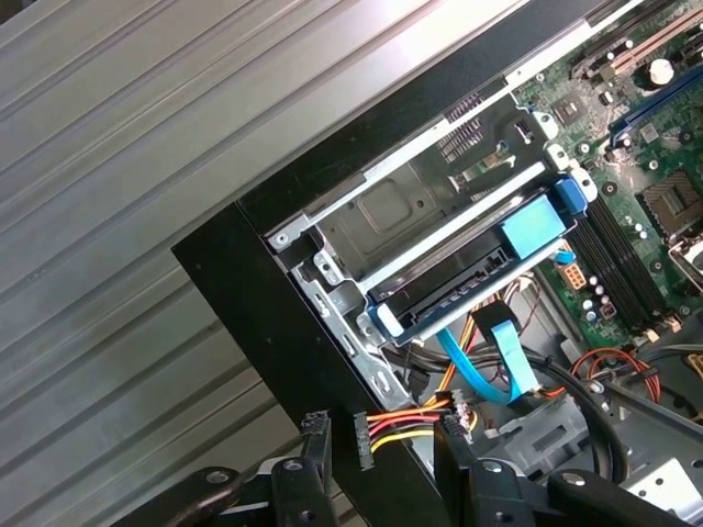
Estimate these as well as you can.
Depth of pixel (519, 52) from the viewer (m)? about 0.189 m
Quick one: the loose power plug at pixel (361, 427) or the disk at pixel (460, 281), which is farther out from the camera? the disk
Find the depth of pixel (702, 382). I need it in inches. about 14.6 in
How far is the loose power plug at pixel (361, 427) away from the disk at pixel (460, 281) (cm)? about 8.4 cm
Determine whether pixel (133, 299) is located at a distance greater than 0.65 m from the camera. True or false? false
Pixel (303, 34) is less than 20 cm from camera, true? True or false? false
